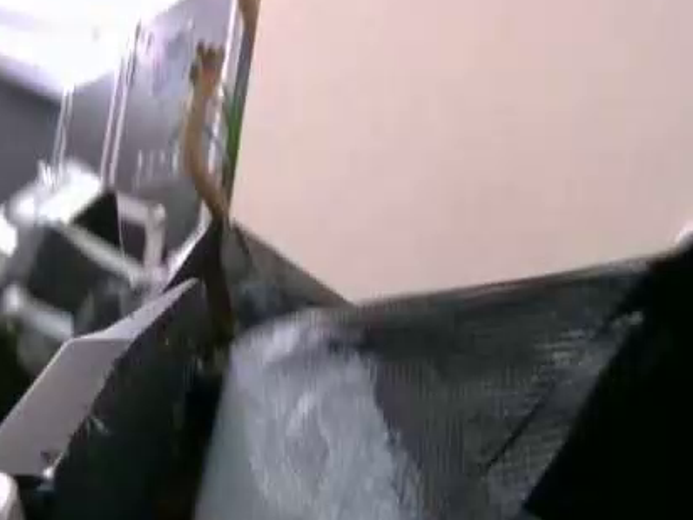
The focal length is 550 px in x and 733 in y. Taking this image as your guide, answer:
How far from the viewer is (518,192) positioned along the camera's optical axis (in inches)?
17.67

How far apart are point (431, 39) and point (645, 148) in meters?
0.241

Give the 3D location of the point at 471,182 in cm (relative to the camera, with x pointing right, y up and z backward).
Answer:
(11.1, 5.1, -48.4)

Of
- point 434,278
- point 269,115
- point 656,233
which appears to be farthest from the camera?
point 269,115

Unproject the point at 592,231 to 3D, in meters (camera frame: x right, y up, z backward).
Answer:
(0.183, 0.016, -0.397)

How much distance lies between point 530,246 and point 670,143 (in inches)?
4.42

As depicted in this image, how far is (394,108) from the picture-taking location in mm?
573

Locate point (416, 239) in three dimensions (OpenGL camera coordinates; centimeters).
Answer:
(6.6, 1.4, -51.3)

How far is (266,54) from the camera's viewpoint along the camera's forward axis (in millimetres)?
763

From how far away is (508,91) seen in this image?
1.570ft

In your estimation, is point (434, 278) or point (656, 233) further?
point (434, 278)

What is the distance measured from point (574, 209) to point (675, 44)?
112 mm

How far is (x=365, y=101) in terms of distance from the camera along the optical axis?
0.607 metres

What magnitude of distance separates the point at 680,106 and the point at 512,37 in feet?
0.523

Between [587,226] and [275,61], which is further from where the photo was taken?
[275,61]

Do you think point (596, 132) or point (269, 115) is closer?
point (596, 132)

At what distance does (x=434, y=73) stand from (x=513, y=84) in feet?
0.308

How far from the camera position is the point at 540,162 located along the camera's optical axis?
0.441 m

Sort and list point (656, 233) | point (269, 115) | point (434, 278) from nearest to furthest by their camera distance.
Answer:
1. point (656, 233)
2. point (434, 278)
3. point (269, 115)

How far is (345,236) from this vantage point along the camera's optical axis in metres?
0.581

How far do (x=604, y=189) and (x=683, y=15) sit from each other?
0.107 m

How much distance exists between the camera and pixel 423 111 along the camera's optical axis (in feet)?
1.787

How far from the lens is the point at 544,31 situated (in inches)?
18.41
